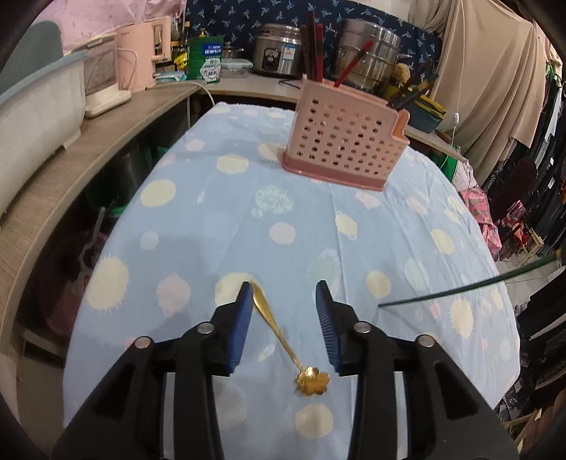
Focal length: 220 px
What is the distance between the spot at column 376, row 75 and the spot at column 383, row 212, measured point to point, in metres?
0.734 m
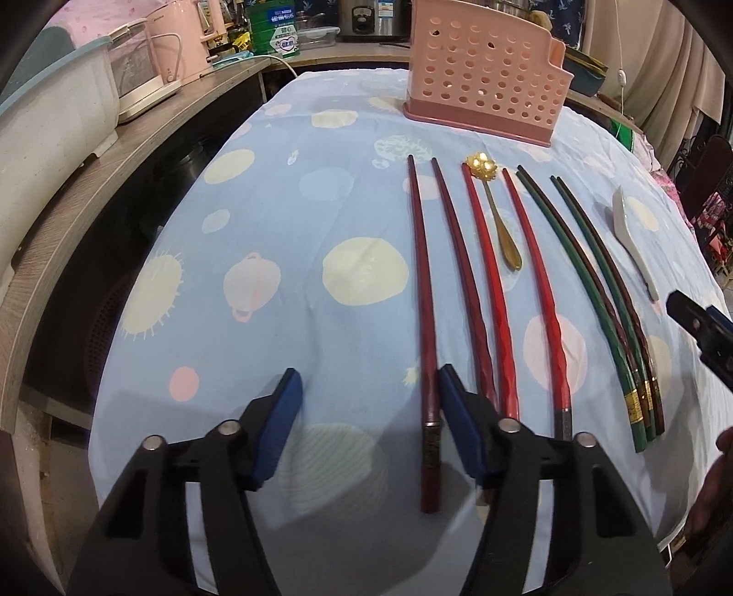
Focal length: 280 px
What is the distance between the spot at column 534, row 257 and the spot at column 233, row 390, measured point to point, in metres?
0.187 m
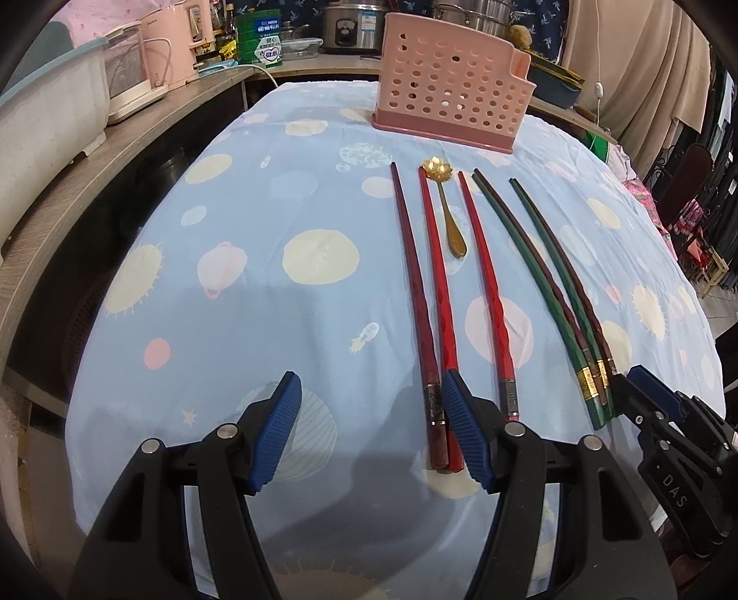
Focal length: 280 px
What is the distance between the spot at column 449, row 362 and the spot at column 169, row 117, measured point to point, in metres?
0.431 m
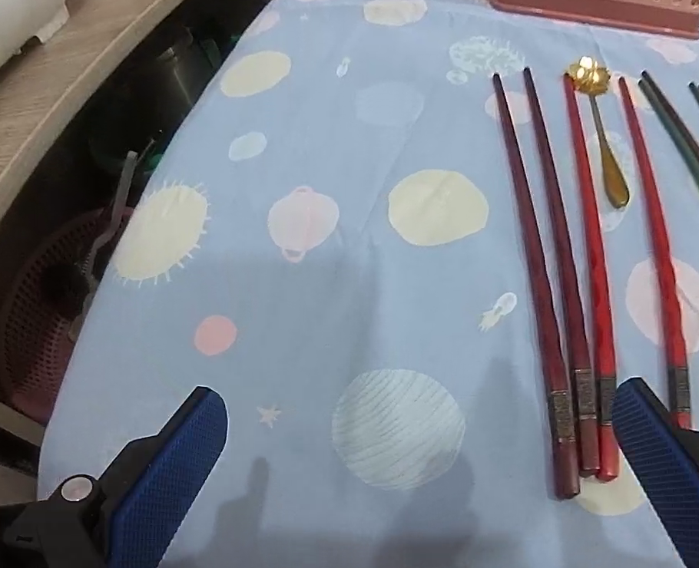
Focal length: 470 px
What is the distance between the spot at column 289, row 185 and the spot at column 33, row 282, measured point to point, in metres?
0.509 m
